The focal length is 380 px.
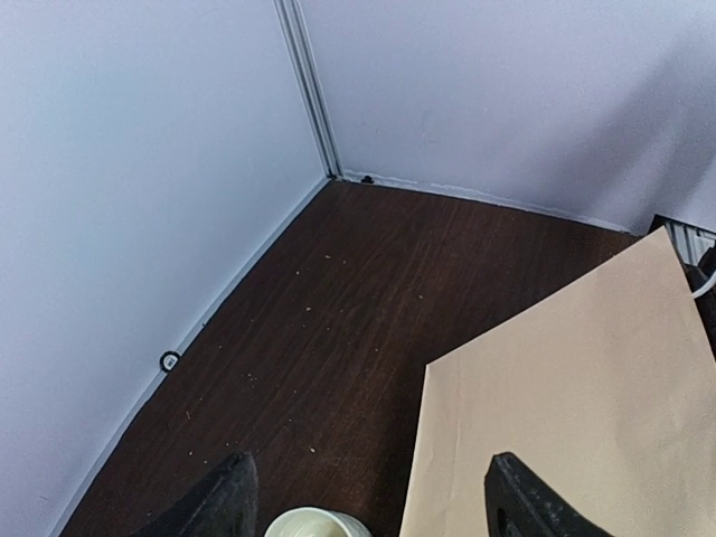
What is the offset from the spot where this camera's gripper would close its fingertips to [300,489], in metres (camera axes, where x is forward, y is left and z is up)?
(0.297, 0.080, -0.193)

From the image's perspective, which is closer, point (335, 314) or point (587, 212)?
point (335, 314)

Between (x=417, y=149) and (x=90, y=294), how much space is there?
64.3 cm

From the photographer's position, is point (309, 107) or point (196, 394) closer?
point (196, 394)

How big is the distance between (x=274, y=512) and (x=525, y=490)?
1.332 feet

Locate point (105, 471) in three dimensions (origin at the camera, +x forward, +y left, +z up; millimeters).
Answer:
(431, 404, -296)

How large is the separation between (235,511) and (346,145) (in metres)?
0.815

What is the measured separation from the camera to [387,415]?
43.9 centimetres

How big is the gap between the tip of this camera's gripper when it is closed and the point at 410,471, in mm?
340

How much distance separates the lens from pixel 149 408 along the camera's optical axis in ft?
1.638

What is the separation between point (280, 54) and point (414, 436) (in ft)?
2.299

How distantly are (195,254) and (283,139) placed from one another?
0.294 meters

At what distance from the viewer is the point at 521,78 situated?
52.3 cm

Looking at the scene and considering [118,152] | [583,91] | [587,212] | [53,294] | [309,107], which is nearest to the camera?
[53,294]

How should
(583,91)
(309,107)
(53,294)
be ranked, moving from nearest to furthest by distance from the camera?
(53,294)
(583,91)
(309,107)

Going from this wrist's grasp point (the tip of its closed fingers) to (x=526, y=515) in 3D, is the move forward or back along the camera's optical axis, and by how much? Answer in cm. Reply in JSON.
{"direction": "back", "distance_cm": 2.8}

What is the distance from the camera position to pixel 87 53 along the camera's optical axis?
13.25 inches

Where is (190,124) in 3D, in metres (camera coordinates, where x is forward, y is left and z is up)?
(0.519, 0.282, 0.246)

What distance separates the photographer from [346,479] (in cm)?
39.1

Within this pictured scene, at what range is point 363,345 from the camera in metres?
0.515

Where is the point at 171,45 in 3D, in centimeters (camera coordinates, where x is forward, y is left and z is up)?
(44.1, 29.7, 35.4)

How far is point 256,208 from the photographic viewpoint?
695 mm

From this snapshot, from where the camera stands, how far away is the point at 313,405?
46.5 cm

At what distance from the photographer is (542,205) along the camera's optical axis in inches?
26.73

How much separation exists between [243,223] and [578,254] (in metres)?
0.594

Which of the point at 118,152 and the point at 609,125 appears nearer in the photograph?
the point at 118,152

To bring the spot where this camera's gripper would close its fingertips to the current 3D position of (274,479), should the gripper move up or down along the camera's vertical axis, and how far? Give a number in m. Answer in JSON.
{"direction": "down", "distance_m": 0.189}
